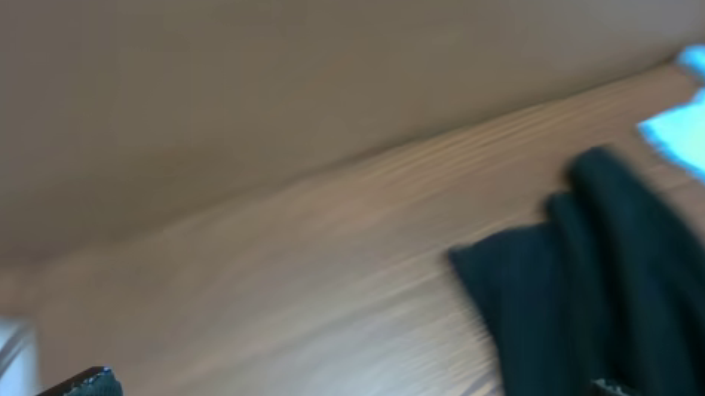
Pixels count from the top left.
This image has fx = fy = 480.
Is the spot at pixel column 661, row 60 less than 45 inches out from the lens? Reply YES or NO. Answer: YES.
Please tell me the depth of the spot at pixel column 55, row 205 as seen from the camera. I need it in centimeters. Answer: ~39.1 centimeters.
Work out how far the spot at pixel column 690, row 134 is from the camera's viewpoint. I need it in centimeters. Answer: ~58.1 centimeters.
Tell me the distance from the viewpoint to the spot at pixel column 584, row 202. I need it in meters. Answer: ~0.502 meters.
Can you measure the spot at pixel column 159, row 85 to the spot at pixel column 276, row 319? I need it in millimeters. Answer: ~206 millimeters.
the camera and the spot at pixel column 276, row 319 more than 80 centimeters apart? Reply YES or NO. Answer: NO.
